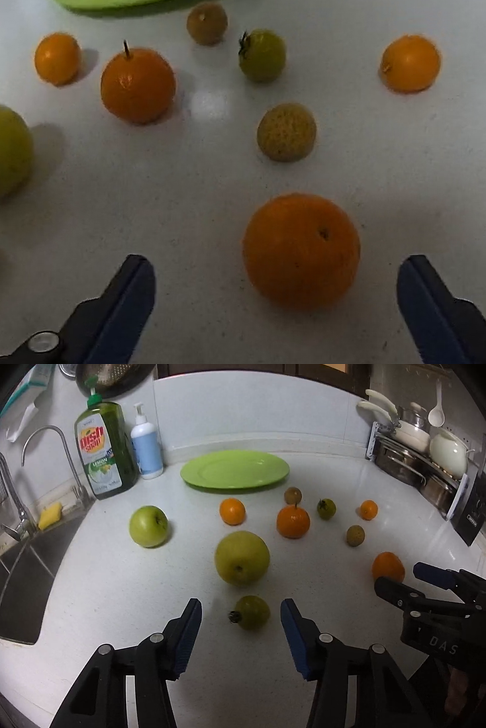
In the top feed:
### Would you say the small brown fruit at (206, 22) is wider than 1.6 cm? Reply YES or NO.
YES

